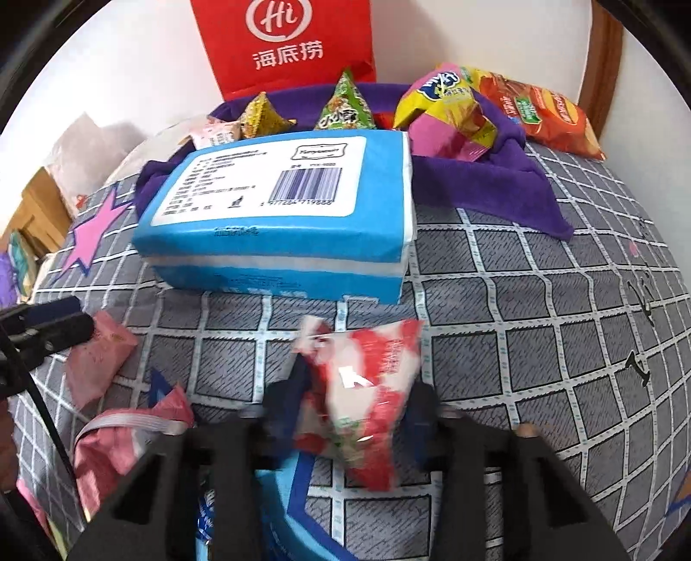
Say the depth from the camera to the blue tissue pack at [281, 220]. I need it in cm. Around 10.1 centimeters.
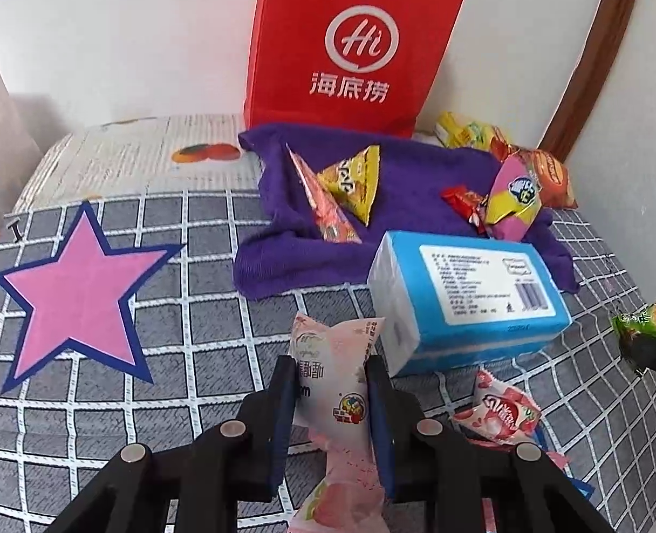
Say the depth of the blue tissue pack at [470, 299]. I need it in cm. Around 20.6 centimeters.
